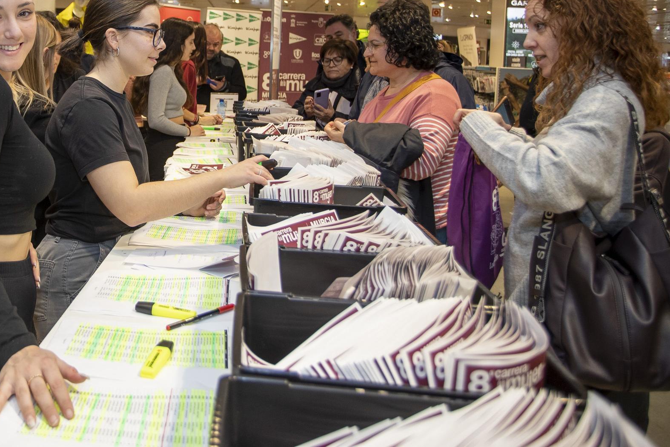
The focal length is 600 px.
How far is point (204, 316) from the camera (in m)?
1.20
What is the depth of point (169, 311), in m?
1.22
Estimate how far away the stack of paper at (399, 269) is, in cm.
92.9
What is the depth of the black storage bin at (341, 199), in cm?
148.2
